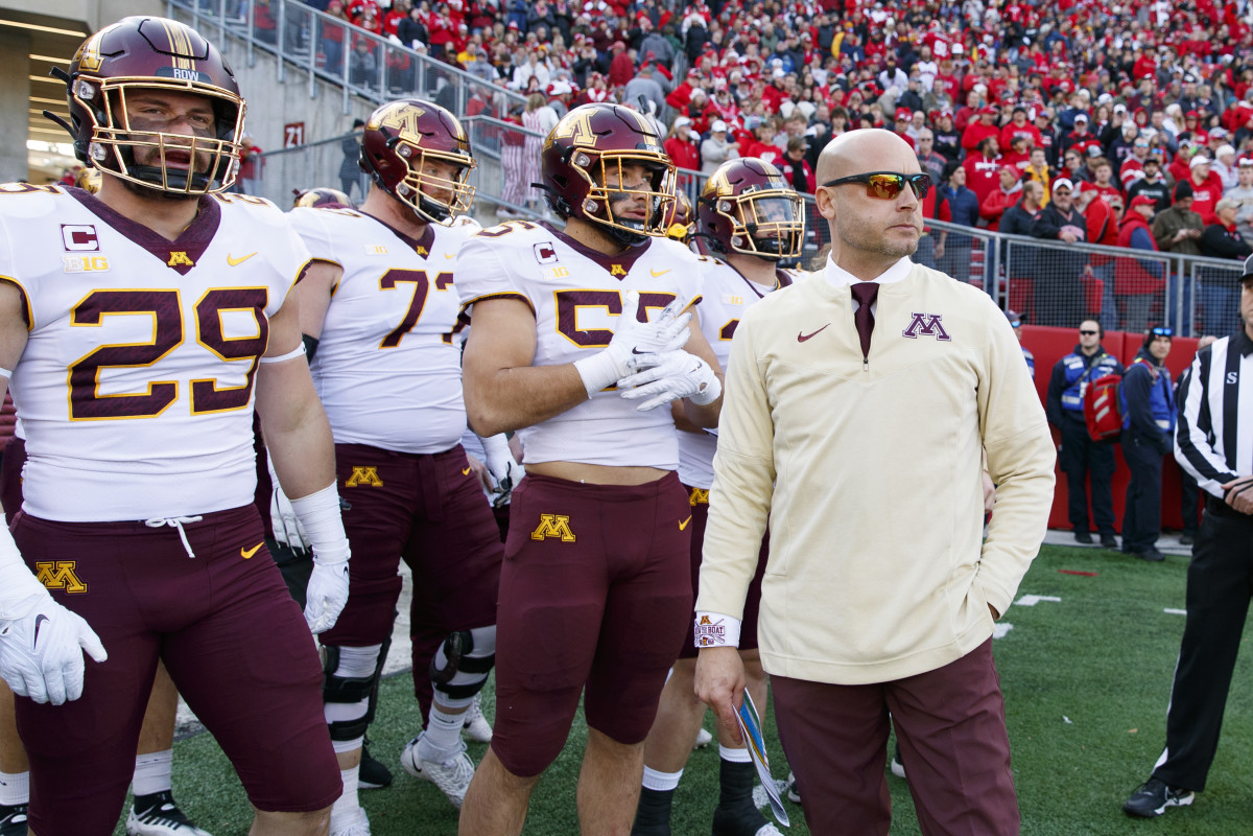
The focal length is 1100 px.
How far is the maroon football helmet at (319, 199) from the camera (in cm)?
464.1
